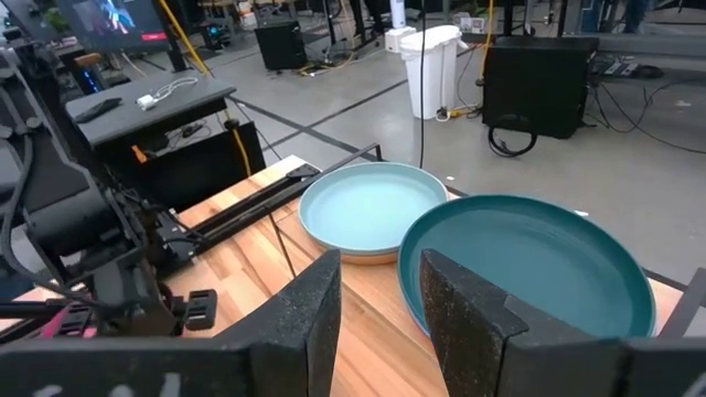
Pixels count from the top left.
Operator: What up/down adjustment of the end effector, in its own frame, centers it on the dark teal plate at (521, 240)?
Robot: down: 0.108 m
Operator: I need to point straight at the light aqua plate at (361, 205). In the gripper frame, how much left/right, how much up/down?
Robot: right: 0.003 m, then down: 0.123 m
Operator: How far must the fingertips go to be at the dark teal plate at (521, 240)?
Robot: 0.298 m
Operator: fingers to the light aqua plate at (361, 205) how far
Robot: 0.382 m
